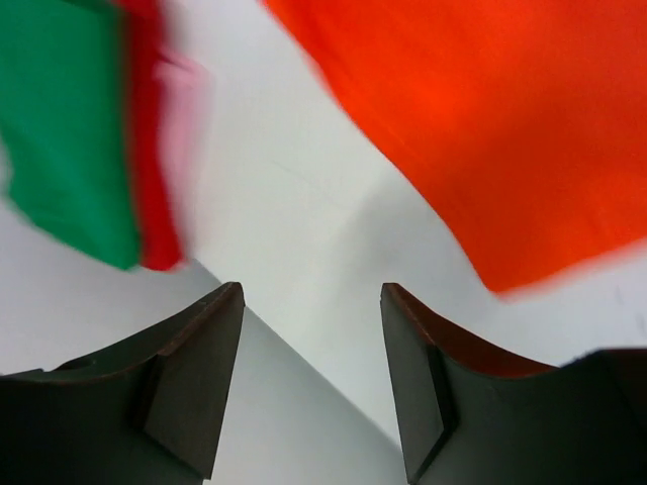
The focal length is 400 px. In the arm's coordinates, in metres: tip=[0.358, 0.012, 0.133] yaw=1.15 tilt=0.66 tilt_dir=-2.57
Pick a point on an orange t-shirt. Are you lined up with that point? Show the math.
Orange t-shirt: at (506, 105)
Where the gripper would land if lowered straight down: (427, 186)
Offset right in the image ~ 0.035 m
Offset up in the image ~ 0.052 m
Image right, in the arm's axes = (cos(yaw), sin(yaw)) = (cos(1.15), sin(1.15)) = (0.408, 0.913)
Image up, in the arm's axes = (-sin(yaw), cos(yaw)) = (-0.913, 0.408)
Move = offset right * image right + offset up * image up = 0.035 * (0.408, 0.913) + 0.052 * (-0.913, 0.408) = (-0.033, 0.053) m
Target = tip + move = (0.358, 0.012) + (-0.033, 0.053) = (0.325, 0.065) m
Length of the move = sqrt((-0.033)**2 + 0.053**2) = 0.062 m
Lined up (within 0.02 m)? 0.062 >= 0.02, so no
